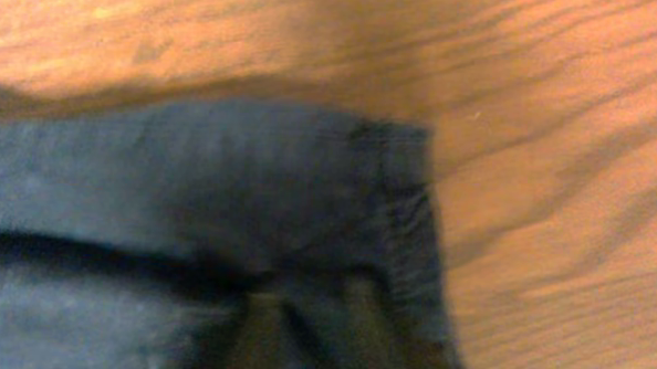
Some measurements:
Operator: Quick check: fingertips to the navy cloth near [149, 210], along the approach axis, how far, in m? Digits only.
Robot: 0.021
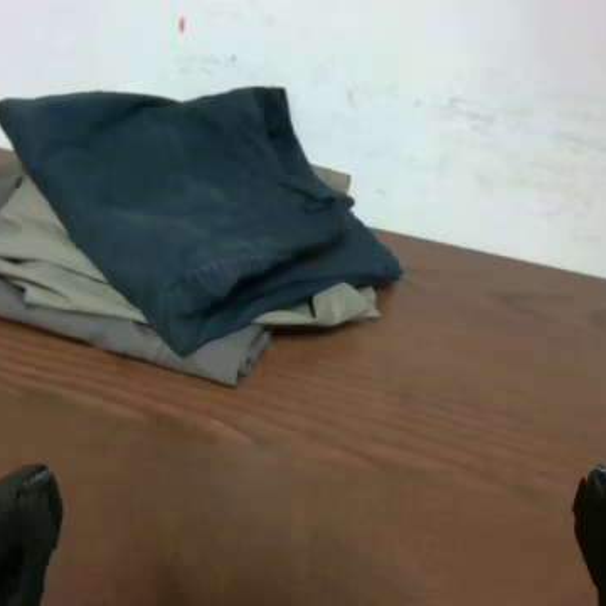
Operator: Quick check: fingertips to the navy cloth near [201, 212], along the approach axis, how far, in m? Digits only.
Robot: 0.325
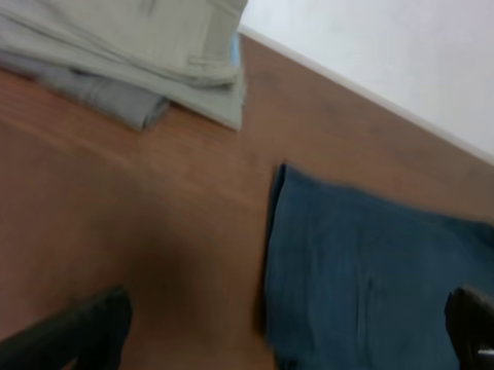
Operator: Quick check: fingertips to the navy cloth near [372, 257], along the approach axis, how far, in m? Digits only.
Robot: 0.235
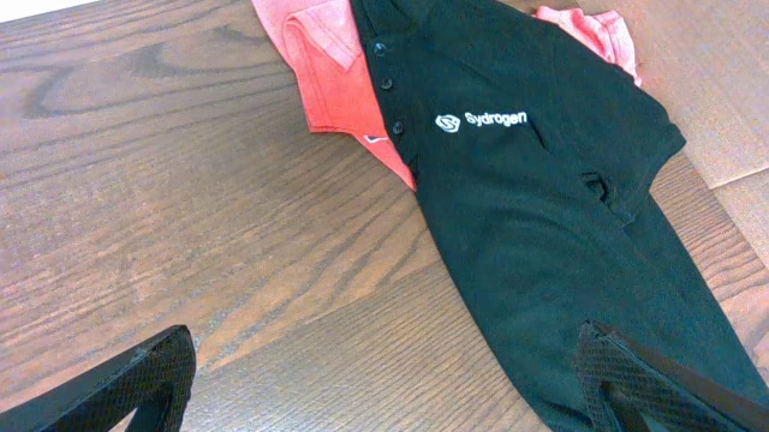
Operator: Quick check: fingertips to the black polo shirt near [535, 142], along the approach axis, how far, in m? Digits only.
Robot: 0.280
